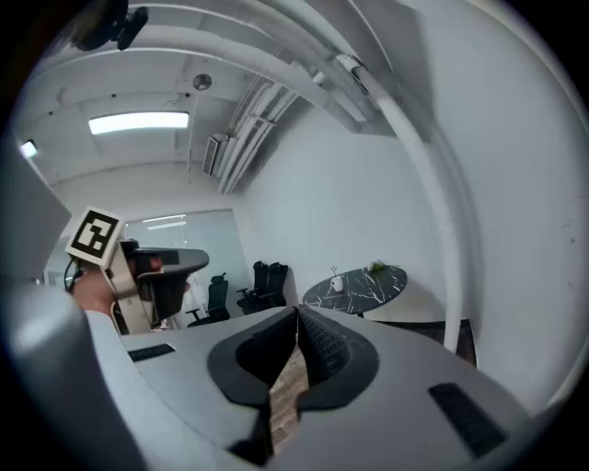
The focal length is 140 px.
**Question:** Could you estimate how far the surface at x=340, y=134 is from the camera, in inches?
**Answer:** 50.1

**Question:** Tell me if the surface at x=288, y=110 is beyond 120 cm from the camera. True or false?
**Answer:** True

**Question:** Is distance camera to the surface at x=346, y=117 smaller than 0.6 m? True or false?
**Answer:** False

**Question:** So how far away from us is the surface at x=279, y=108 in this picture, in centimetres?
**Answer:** 135.2

